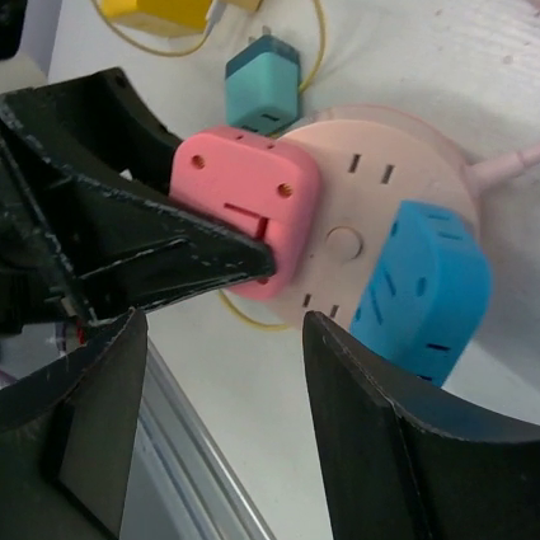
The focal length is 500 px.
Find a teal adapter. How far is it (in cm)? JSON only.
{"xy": [262, 76], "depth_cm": 27.3}
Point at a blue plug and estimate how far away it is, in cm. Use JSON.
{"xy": [426, 297], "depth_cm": 14.2}
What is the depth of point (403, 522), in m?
0.066
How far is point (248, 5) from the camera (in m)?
0.310
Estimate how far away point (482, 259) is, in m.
0.139
